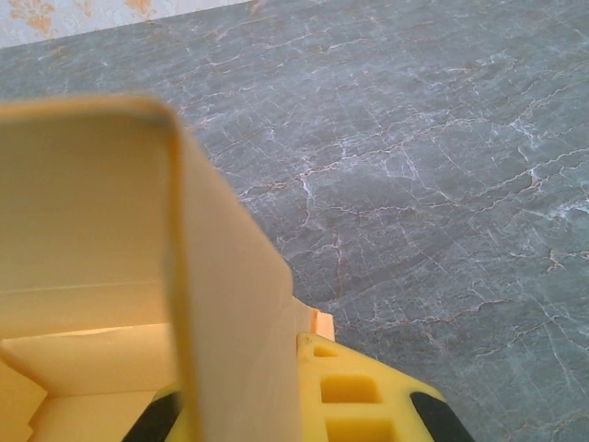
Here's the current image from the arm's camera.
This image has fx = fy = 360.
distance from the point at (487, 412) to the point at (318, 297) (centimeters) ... 8.7
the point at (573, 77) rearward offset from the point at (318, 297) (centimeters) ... 7.0
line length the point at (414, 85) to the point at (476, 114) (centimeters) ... 5.7
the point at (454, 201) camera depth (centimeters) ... 21.0
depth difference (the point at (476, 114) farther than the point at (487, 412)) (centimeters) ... 10.8
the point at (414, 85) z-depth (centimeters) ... 28.5
